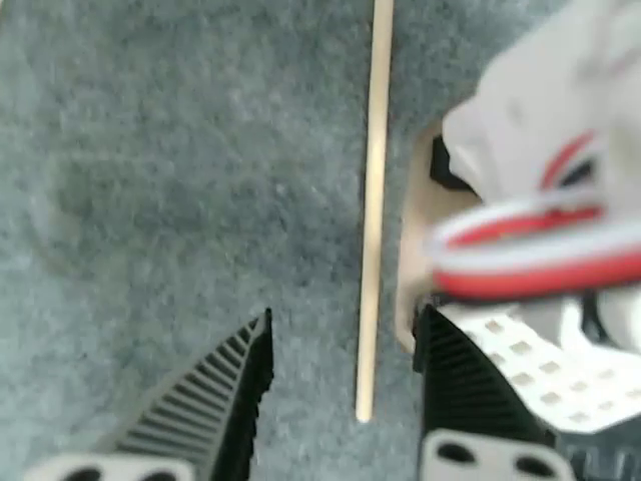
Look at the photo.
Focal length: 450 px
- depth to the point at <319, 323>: 15.6 centimeters.
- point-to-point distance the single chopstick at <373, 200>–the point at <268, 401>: 8.0 centimeters.
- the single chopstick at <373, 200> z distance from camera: 14.5 centimeters.
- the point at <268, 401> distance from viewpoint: 16.2 centimeters.
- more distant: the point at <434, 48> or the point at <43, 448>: The point at <43, 448>.
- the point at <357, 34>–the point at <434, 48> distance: 2.4 centimeters.
